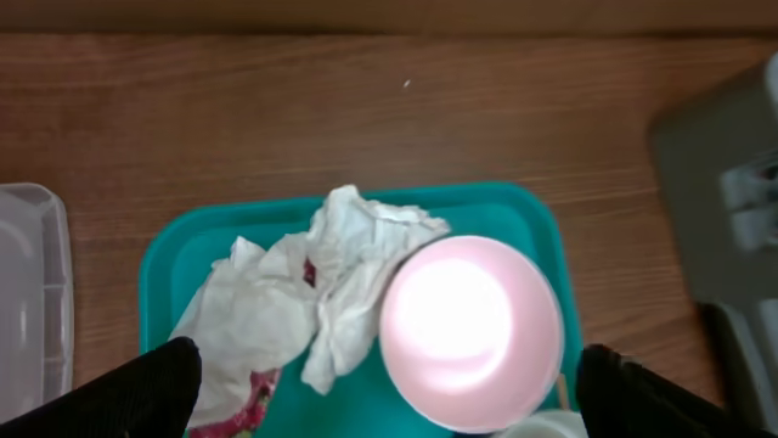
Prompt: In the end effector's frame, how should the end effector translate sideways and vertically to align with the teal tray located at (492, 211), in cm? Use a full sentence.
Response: The alignment correction needed for the teal tray located at (492, 211) in the end effector's frame is 8.3cm right and 6.1cm down.

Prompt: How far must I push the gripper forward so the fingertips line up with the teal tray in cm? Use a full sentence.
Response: For the fingertips to be even with the teal tray, the arm must advance 21.9cm.

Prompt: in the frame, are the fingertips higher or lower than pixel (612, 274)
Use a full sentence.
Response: In the frame, the fingertips appear lower than pixel (612, 274).

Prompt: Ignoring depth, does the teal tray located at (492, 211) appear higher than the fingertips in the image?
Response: Yes.

